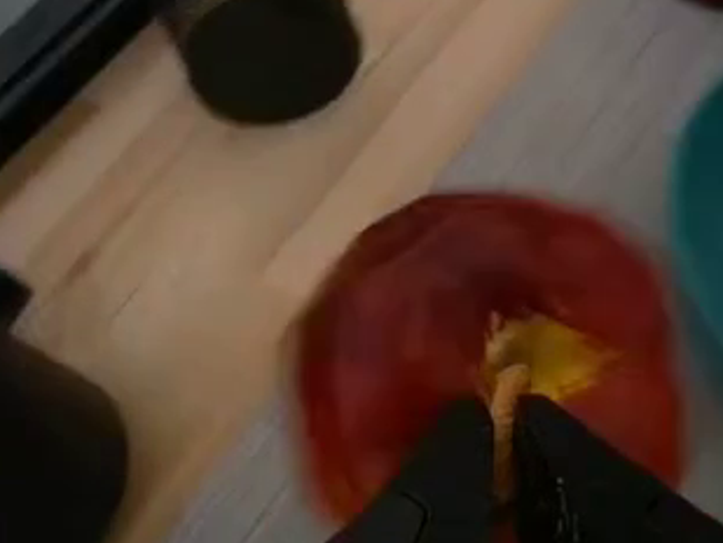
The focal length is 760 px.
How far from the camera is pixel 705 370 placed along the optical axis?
267 millimetres

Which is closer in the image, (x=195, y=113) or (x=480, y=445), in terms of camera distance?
(x=480, y=445)

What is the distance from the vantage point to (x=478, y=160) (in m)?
0.322

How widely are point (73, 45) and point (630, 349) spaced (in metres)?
0.326

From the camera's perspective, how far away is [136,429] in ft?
0.948

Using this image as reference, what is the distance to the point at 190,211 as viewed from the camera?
32.9cm

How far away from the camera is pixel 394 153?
1.082 ft

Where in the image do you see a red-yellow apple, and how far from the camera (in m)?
(485, 380), 0.109 m

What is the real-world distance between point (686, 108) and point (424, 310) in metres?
0.254

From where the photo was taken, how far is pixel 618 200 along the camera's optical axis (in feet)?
0.997

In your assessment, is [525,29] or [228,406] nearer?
[228,406]

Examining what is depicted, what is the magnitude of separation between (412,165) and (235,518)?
159 millimetres

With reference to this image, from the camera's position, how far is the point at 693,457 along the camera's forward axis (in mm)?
253

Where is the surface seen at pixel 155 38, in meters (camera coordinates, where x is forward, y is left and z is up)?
(0.379, 0.097, 0.111)

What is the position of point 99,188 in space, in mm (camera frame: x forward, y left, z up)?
(341, 112, 35)

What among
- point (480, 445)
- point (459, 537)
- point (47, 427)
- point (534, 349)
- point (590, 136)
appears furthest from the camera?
point (590, 136)

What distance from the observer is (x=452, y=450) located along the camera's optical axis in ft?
0.274

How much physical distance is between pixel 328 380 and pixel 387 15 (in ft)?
0.935
